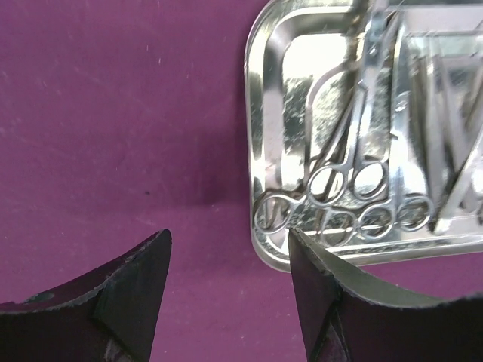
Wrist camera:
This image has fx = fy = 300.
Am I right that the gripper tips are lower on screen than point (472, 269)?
no
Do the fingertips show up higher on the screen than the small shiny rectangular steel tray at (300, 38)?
no
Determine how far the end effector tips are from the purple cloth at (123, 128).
roughly 3.2 inches
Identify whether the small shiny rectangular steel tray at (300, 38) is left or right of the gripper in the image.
right
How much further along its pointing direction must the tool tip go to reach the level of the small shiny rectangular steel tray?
roughly 3.0 inches
